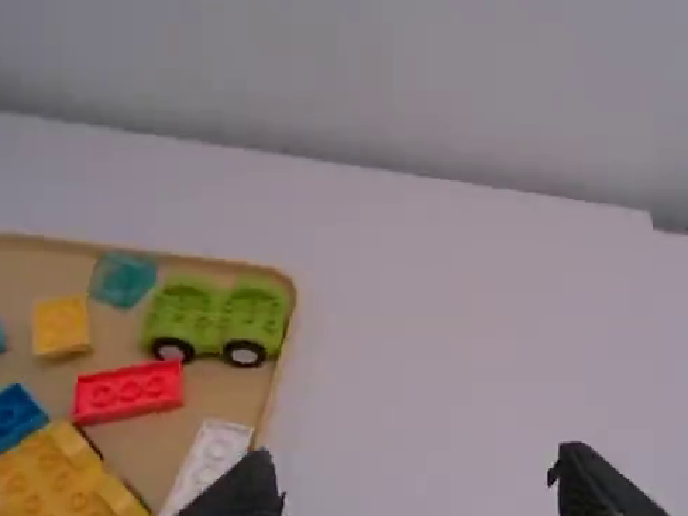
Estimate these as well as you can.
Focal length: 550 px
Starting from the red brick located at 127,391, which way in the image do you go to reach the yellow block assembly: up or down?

down

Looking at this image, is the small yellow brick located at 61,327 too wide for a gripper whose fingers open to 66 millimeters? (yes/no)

no

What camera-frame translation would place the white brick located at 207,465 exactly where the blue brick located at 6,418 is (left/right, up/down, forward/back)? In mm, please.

left by 117, then up by 29, then back by 4

